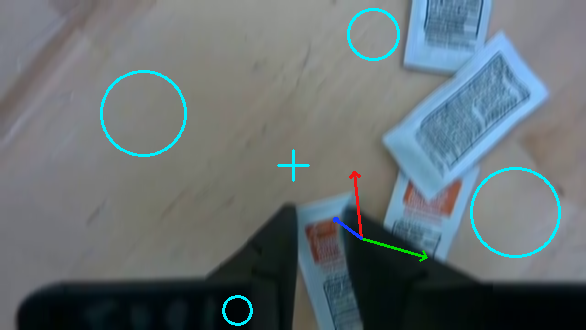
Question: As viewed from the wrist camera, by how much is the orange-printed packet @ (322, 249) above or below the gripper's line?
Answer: Down by 1.2 cm.

